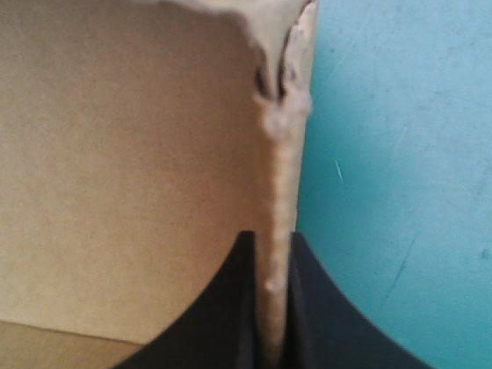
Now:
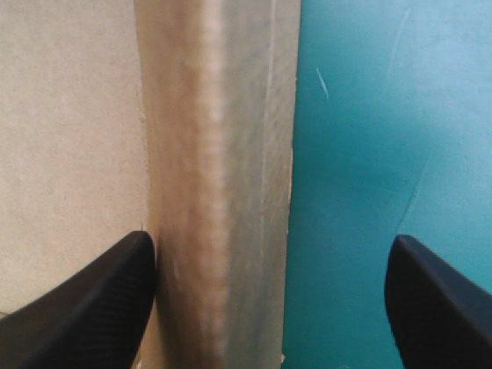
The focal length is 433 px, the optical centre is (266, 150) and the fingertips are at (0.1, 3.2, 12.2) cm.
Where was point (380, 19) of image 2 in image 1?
[385, 130]
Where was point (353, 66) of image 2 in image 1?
[362, 161]
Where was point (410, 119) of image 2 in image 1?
[404, 205]
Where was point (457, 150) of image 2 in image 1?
[437, 233]
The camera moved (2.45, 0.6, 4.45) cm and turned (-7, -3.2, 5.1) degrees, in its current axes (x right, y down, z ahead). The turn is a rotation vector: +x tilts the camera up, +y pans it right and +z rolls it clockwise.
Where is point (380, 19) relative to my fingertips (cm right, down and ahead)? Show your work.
Match in image 1: (385, 130)
Lens distortion: small
Without the rotation = (385, 130) rotated by (7, 3.2, -5.1) degrees = (409, 64)
Disparity in y = 64 - 19 = 45 px
Pixels from centre = 64 - 150 = -86 px
Depth = (focal length · move down - pixels from centre · move ahead) / disparity = (433 · 0.6 - (-86) · 4.45) / 45 = (259.8 - (-382.7)) / 45 = 642.5 / 45 = 14.3 cm
Right of the camera = (x - centre x) · depth / focal length = (380 - 266) · 14.3 / 433 = 3.8 cm
Down from the camera = (y - centre y) · depth / focal length = (19 - 150) · 14.3 / 433 = -4.3 cm
From the fingertips = (right, down, depth) - fingertips = (3.8, -4.3, 14.3) - (0.1, 3.2, 12.2) = (3.7, -7.5, 2.1) cm
Is that point where the fingertips would close? no
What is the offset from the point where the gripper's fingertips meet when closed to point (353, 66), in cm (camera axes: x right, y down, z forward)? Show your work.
Match in image 1: (362, 161)
Lens distortion: small
Without the rotation = (362, 161) rotated by (7, 3.2, -5.1) degrees = (387, 98)
Disparity in x = 387 - 353 = 34 px
Pixels from centre = 387 - 266 = 121 px
Depth = (focal length · move right - pixels from centre · move ahead) / disparity = (433 · 2.45 - 121 · 4.45) / 34 = (1060.85 - 538.45) / 34 = 522.4 / 34 = 15.4 cm
Right of the camera = (x - centre x) · depth / focal length = (353 - 266) · 15.4 / 433 = 3.1 cm
Down from the camera = (y - centre y) · depth / focal length = (66 - 150) · 15.4 / 433 = -3.0 cm
From the fingertips = (right, down, depth) - fingertips = (3.1, -3.0, 15.4) - (0.1, 3.2, 12.2) = (3.0, -6.2, 3.2) cm
Is that point where the fingertips would close? no
